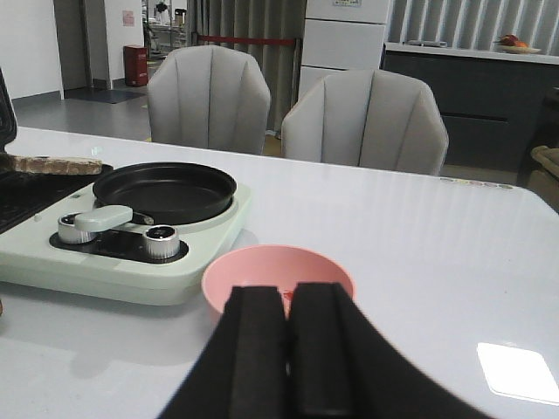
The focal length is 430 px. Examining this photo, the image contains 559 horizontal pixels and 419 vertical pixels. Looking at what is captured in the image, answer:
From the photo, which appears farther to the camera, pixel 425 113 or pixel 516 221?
pixel 425 113

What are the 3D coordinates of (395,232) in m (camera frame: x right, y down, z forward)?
(0.168, 0.047, 0.614)

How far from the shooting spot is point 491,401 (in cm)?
34.1

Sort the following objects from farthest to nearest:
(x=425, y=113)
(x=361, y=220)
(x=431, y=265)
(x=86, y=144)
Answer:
(x=425, y=113) → (x=86, y=144) → (x=361, y=220) → (x=431, y=265)

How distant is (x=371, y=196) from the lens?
741 mm

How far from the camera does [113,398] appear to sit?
319 mm

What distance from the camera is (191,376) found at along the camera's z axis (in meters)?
0.076

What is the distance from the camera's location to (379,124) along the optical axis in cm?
129.6

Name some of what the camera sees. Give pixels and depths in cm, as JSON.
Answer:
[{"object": "pink bowl", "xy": [263, 266], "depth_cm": 42.3}, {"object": "grill slice", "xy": [52, 165], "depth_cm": 55.1}]

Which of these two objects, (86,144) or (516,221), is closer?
(516,221)

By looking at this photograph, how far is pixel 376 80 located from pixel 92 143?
2.744ft

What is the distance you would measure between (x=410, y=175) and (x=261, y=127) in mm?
929

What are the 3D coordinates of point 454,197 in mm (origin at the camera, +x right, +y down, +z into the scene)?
(313, -3, 763)

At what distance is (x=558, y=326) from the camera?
0.437 meters

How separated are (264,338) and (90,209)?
440 millimetres

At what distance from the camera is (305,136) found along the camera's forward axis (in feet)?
4.230

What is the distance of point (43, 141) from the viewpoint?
0.901 metres

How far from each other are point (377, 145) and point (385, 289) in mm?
885
